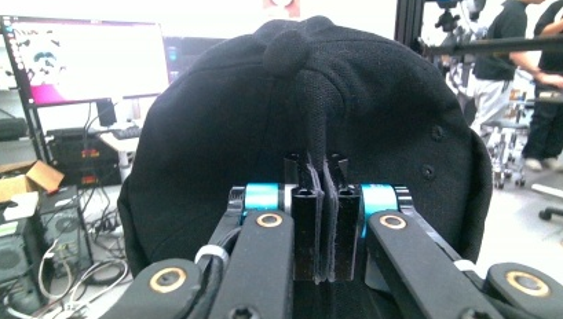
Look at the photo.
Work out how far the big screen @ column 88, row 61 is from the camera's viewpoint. 1.4 metres
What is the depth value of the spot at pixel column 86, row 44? 1.3 metres
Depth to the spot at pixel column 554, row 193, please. 2.3 metres
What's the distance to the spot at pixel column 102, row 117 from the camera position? 1.5 metres
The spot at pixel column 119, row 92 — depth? 1.5 metres
